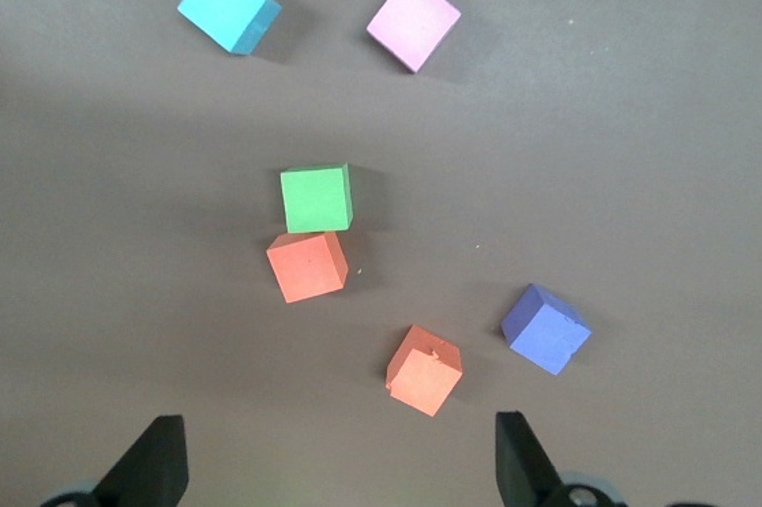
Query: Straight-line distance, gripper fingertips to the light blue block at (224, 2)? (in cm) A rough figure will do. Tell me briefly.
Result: 42 cm.
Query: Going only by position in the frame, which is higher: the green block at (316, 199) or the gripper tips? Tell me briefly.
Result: In the frame, the green block at (316, 199) appears higher than the gripper tips.
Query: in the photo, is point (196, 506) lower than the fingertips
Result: Yes.
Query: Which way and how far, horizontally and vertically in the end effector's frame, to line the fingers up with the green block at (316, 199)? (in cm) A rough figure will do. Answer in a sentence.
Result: It's 4 cm left and 5 cm up in the gripper's frame.
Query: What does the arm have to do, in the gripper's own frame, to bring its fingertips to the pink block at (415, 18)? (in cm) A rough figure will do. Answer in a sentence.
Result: It's 5 cm right, 21 cm up and 32 cm forward in the gripper's frame.
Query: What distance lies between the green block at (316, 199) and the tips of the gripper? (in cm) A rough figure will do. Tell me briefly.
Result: 36 cm in a straight line.
